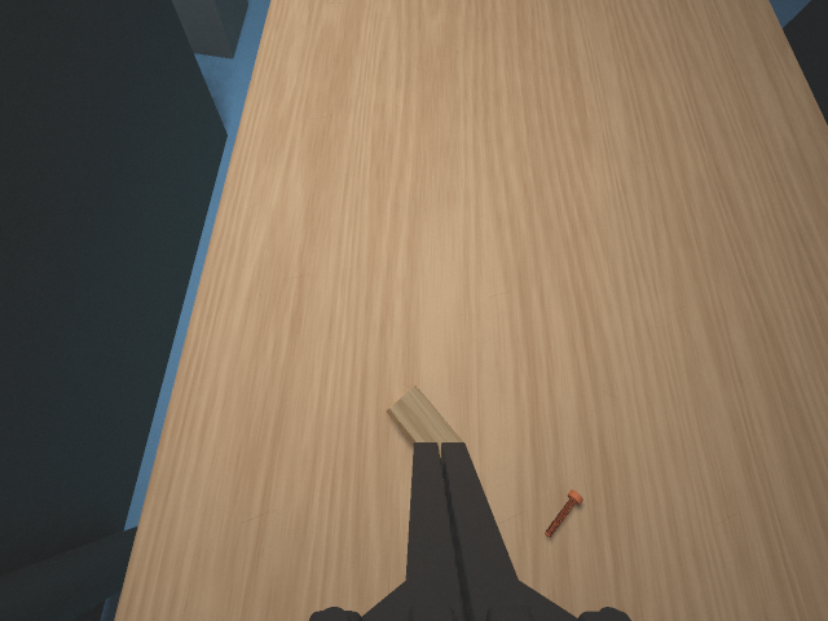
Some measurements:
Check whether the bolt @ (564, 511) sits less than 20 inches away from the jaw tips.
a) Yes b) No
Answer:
a) Yes
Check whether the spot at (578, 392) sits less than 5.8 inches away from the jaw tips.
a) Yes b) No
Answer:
b) No
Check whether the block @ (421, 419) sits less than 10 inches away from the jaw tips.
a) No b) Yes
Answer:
b) Yes
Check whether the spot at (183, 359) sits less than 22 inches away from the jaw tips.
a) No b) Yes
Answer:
b) Yes
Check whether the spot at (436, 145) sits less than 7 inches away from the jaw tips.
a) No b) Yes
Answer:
a) No
